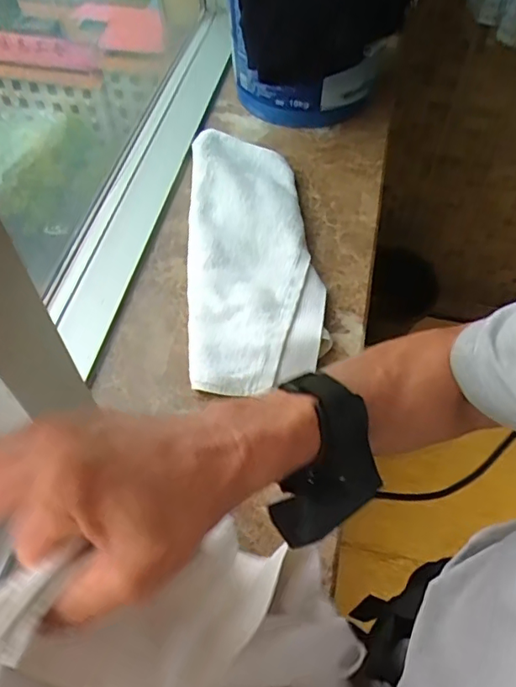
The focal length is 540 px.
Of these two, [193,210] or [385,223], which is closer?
[193,210]

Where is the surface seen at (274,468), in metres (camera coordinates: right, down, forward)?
(0.008, 0.064, 0.278)

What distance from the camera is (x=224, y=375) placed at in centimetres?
56.0

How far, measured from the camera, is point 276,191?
68.4 cm

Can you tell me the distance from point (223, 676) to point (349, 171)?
632 mm

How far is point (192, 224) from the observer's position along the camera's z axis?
655mm

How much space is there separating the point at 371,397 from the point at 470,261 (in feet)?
4.34

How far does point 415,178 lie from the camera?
1.28 m

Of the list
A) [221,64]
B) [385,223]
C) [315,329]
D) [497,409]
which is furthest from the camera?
[385,223]

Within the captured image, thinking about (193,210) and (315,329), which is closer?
(315,329)

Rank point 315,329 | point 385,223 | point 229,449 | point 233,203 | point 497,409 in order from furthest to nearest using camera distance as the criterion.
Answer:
point 385,223
point 233,203
point 315,329
point 497,409
point 229,449

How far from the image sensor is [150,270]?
65.1 cm

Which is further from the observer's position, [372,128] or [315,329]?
[372,128]

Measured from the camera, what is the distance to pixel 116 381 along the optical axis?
1.914ft

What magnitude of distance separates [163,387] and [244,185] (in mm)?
270

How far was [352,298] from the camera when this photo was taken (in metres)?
0.64

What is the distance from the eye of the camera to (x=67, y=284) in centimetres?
64.1

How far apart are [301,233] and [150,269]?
0.612ft

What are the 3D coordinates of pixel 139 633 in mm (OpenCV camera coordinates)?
(-67, 165, 309)

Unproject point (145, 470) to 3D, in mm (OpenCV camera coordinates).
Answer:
(-51, 58, 247)

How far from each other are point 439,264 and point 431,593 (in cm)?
124.4

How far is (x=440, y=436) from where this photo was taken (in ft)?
1.20

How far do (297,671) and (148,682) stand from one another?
0.13 metres
